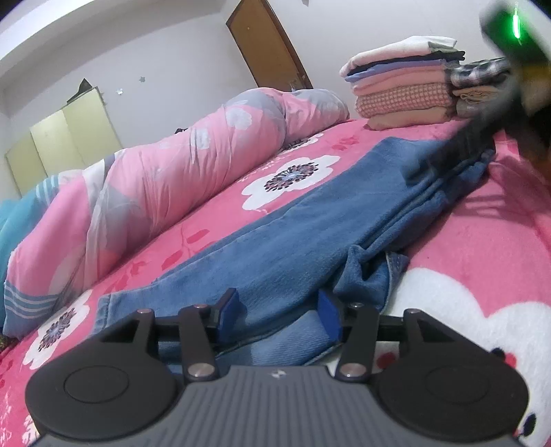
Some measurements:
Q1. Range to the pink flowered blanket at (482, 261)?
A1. Around 12.4cm.

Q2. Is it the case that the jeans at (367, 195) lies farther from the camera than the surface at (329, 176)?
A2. No.

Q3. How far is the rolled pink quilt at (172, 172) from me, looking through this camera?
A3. Around 58.5cm.

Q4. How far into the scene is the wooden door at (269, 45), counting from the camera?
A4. Around 197.5cm.

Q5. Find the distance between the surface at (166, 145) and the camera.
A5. Around 62.5cm.

